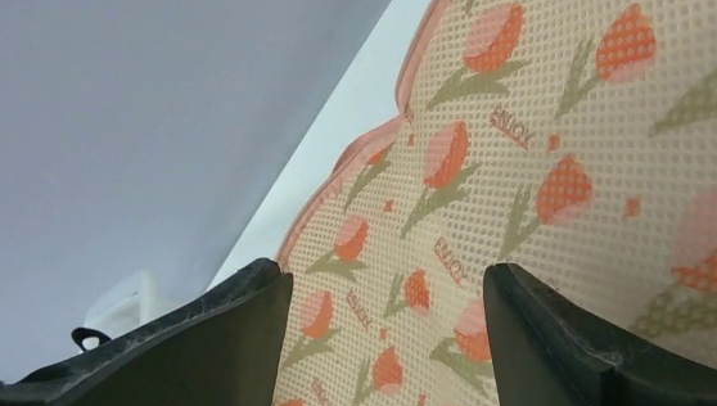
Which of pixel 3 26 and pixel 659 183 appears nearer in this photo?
pixel 659 183

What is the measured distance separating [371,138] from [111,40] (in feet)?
0.609

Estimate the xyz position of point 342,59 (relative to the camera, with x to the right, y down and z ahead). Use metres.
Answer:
(-0.010, -0.099, 0.388)

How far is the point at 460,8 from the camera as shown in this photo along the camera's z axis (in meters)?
0.209

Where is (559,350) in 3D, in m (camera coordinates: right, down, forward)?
(0.032, 0.023, 0.087)

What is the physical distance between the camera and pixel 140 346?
0.090 metres

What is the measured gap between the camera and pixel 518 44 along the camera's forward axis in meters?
0.185

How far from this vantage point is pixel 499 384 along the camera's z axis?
0.136 meters

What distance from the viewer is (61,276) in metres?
0.583

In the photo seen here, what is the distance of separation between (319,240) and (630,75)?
0.603 feet

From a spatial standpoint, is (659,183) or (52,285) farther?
(52,285)

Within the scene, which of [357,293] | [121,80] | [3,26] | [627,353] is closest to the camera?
[627,353]

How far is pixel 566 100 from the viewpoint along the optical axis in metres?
0.164

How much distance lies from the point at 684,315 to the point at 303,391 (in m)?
0.196

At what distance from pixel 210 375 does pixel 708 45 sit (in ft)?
0.404

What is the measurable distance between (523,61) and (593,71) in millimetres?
32

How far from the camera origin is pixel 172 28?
1.142 ft

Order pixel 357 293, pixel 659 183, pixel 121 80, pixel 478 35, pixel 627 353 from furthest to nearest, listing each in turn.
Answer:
pixel 121 80 > pixel 357 293 > pixel 478 35 > pixel 659 183 > pixel 627 353

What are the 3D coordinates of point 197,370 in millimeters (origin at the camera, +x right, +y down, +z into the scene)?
(-24, 25, 85)

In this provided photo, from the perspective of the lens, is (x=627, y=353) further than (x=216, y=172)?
No

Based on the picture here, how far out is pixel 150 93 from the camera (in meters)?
0.390

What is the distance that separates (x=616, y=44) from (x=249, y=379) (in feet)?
0.411

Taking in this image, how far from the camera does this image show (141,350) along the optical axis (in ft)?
0.288
